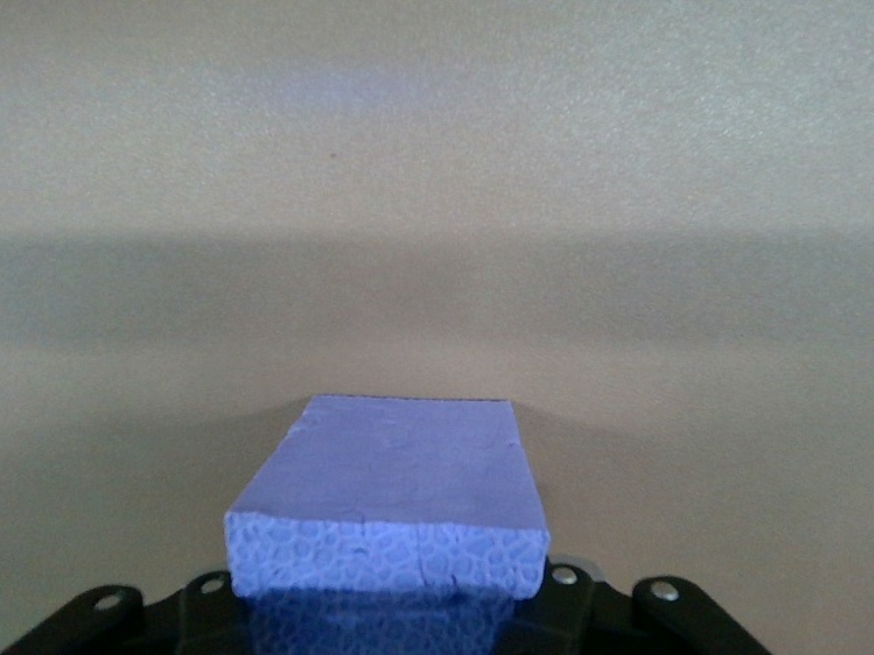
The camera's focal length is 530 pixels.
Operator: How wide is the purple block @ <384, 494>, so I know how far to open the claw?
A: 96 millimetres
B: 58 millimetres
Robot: B
